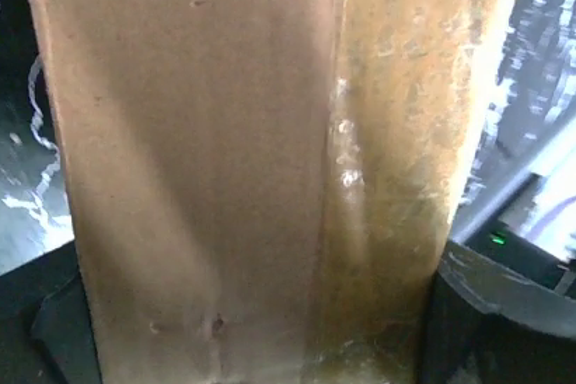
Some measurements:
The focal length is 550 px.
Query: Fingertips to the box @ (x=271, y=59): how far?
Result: 84 mm
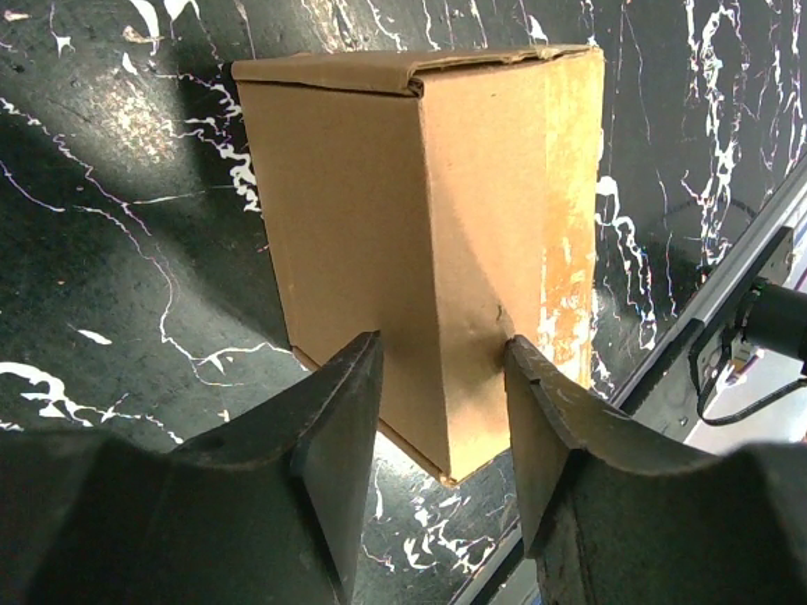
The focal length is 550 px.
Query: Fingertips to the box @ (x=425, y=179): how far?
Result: 53 mm
